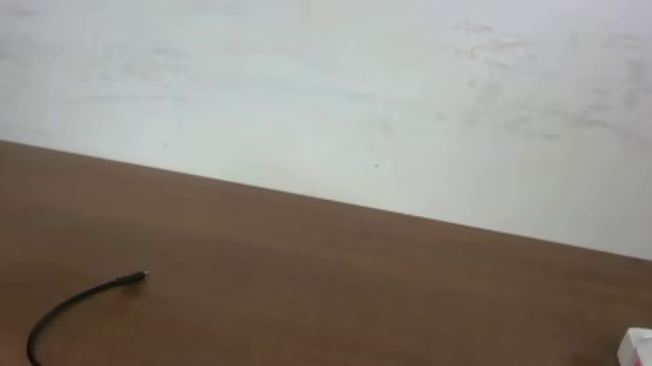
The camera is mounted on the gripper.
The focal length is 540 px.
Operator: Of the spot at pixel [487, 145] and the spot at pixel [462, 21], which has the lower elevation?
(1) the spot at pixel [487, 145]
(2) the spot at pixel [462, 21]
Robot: 1
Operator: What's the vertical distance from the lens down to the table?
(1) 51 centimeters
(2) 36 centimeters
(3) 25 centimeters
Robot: 3
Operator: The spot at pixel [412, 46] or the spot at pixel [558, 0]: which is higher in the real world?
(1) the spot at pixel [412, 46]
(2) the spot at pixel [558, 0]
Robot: 2
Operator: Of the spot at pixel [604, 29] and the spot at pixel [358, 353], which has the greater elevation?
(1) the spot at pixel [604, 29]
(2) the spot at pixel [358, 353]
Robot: 1
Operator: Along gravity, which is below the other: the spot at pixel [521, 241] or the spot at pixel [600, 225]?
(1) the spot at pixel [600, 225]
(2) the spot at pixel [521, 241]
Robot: 2
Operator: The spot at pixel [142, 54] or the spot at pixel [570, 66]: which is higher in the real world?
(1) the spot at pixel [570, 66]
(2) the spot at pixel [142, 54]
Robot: 1
